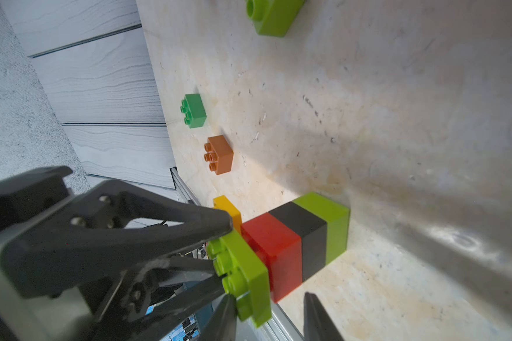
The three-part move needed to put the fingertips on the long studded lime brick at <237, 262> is 1.6 cm to the left, 2.0 cm up and 0.2 cm forward.
